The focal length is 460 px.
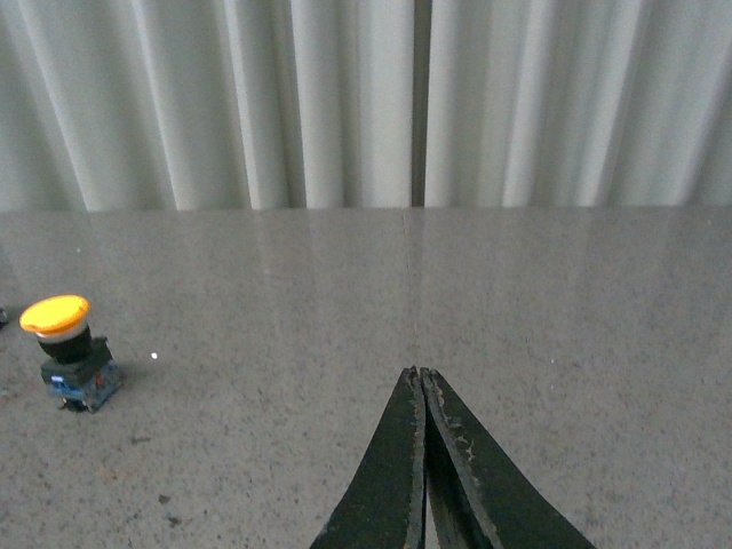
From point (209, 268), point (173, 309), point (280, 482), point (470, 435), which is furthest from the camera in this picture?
point (209, 268)

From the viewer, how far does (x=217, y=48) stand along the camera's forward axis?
0.62m

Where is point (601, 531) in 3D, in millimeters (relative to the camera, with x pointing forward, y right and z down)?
(238, 124, 133)

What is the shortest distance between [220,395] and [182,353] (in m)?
0.07

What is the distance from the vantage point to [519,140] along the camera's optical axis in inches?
24.92

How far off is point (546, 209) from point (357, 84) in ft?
1.04

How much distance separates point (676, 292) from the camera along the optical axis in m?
0.45

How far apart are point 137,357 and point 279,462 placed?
0.551 ft

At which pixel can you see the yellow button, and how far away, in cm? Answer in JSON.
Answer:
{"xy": [68, 350], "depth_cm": 29.1}

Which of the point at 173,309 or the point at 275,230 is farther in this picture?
the point at 275,230

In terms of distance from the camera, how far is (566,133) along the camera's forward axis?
647 millimetres

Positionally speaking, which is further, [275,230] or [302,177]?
[302,177]

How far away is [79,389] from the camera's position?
0.984ft

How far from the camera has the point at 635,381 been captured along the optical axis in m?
0.34

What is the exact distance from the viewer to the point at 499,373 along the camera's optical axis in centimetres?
34.6

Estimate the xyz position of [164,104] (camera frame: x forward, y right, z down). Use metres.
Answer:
(0.613, -0.274, -0.238)

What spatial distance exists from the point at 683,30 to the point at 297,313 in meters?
0.60

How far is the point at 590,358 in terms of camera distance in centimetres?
36.2
